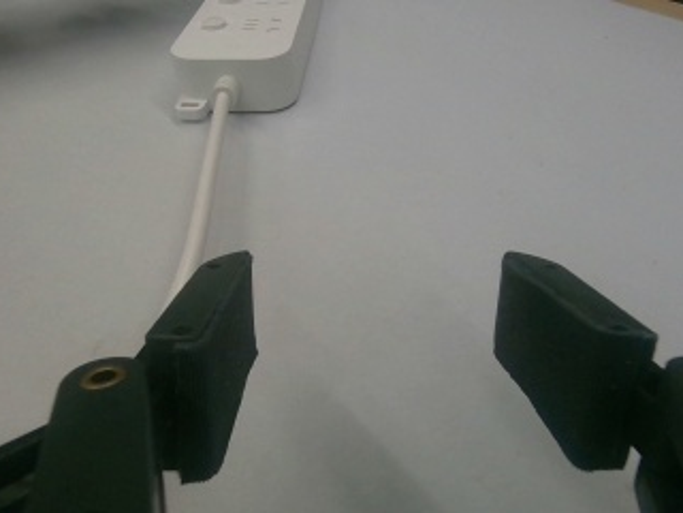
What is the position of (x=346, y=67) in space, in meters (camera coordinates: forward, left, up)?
(0.297, -0.003, 0.121)

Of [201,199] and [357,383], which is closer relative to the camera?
[357,383]

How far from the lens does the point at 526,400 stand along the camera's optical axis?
0.147 metres

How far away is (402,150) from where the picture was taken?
235 millimetres

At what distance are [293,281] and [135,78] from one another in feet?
0.654

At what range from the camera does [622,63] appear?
0.990 ft

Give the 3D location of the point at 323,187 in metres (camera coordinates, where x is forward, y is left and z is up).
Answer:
(0.216, 0.009, 0.032)

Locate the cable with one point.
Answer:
[199, 212]

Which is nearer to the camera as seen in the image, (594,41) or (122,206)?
(122,206)

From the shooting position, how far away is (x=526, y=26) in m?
0.339

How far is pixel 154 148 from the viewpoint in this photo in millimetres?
238

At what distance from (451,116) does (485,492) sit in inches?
7.57

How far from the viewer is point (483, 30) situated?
33.5 cm

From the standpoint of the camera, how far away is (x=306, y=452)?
0.443 feet

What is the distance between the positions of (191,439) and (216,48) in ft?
0.758

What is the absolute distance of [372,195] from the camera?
212 millimetres

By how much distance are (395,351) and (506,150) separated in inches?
5.20

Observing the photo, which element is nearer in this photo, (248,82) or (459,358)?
(459,358)
